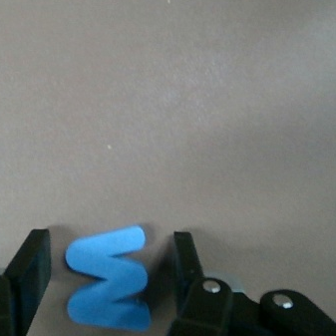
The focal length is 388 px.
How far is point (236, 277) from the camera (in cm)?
15.5
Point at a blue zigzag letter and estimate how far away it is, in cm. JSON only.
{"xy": [109, 277], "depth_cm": 14.9}
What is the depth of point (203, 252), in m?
0.157
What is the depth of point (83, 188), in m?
0.161
